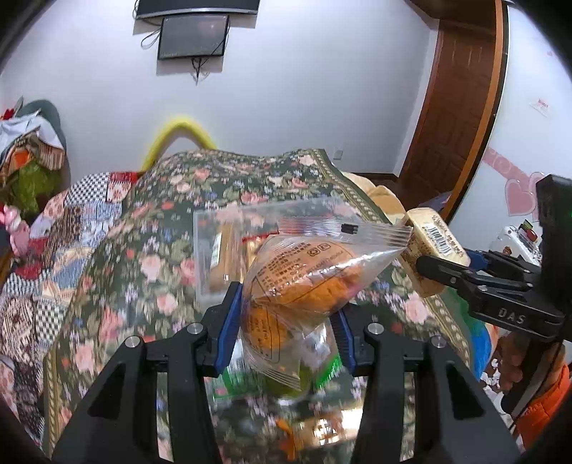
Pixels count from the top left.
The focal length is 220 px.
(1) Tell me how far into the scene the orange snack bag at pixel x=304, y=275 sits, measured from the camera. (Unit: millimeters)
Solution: 80mm
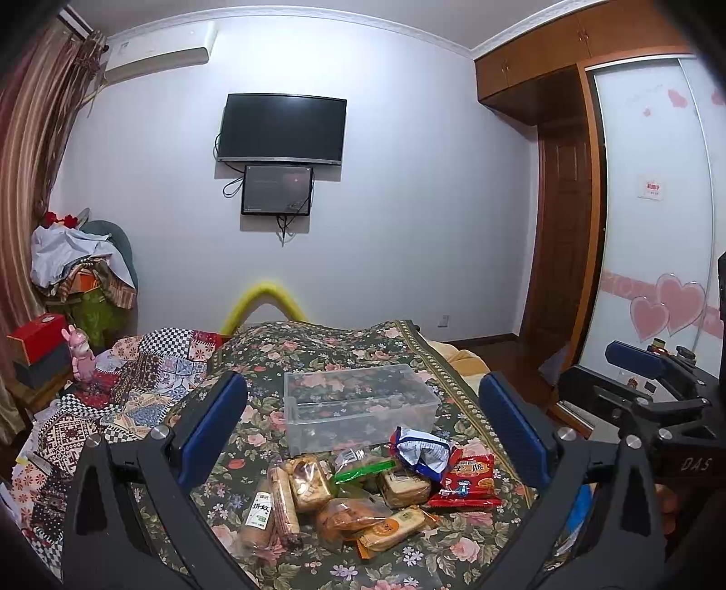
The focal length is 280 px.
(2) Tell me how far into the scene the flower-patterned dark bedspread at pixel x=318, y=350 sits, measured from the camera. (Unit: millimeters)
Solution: 732mm
